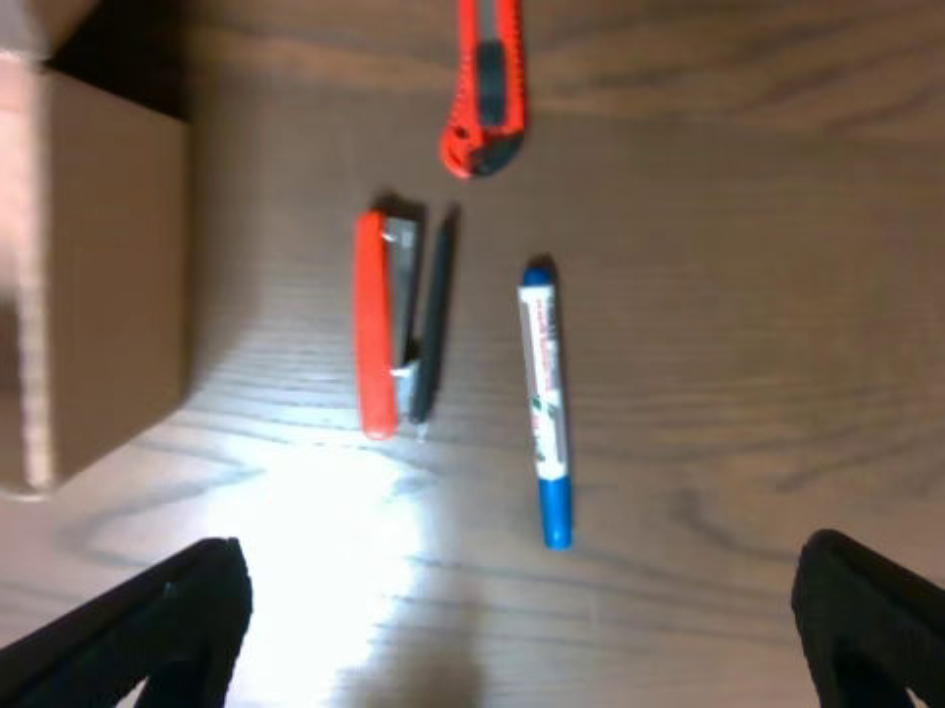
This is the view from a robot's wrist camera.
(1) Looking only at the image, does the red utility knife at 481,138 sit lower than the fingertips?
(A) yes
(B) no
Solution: B
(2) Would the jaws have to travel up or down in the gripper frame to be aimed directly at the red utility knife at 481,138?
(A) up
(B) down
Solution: A
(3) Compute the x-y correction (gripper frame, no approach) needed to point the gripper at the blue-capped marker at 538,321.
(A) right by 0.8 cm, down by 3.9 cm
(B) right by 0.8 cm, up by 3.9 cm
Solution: A
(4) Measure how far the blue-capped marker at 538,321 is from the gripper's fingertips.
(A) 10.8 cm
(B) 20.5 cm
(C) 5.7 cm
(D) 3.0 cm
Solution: B
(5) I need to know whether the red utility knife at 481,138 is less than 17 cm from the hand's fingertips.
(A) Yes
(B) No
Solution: B
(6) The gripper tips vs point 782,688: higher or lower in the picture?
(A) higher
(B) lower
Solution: A
